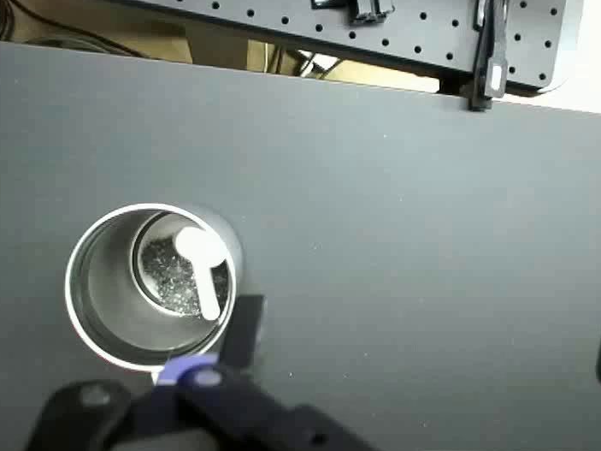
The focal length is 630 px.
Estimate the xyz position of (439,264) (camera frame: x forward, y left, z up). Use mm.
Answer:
(569, -128, -36)

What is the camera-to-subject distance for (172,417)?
0.368 ft

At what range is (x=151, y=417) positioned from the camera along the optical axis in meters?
0.112

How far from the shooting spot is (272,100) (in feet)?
1.809

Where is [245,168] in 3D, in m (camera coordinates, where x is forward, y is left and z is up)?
(0.549, 0.047, 0.049)

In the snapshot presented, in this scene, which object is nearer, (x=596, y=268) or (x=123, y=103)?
(x=123, y=103)

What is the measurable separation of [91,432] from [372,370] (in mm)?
486

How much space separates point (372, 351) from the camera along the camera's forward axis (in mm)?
563

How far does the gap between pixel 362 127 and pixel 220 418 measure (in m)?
0.477

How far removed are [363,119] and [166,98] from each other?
172 millimetres

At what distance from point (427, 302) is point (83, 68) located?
14.15 inches

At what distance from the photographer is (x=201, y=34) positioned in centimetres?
66.3

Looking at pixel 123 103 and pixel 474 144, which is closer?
pixel 123 103

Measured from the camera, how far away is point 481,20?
563 mm

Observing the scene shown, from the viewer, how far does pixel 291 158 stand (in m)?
0.553

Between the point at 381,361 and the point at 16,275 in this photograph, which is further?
the point at 381,361

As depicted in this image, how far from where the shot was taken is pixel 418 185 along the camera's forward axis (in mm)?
566

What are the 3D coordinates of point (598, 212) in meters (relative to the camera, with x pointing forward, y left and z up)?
(0.586, -0.281, 0.012)

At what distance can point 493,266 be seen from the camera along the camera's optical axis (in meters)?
0.575

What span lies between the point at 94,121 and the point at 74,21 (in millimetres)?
846

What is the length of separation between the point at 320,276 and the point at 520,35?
0.940 feet
